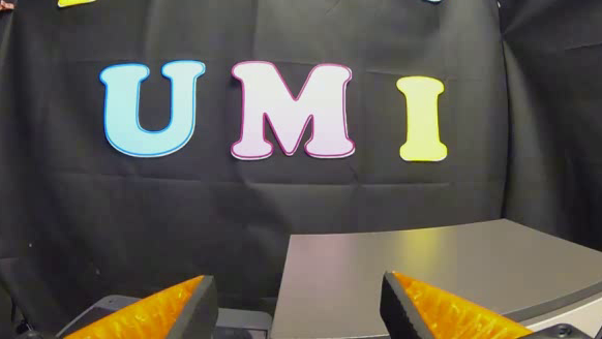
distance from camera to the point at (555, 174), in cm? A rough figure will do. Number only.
79
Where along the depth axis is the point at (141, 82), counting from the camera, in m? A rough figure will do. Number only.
0.79
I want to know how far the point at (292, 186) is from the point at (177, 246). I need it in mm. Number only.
336
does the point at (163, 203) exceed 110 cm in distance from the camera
No.
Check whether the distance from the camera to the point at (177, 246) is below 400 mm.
No.
